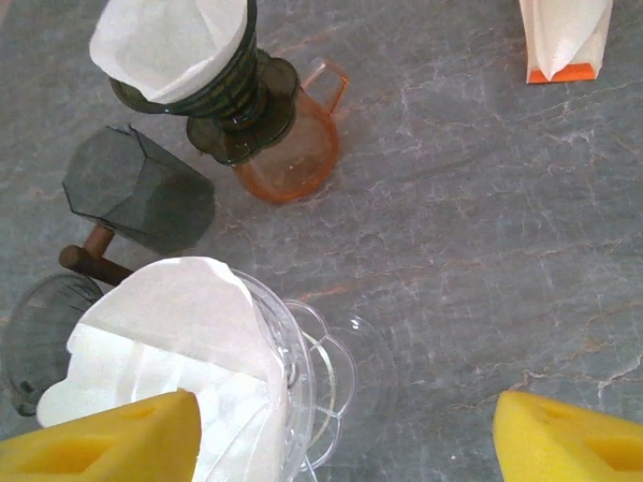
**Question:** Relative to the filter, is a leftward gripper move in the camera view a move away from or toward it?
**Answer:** toward

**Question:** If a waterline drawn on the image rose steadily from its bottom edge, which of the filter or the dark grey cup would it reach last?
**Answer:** the dark grey cup

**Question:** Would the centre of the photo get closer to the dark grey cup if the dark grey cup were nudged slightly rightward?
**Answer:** yes

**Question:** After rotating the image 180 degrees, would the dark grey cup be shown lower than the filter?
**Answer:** yes

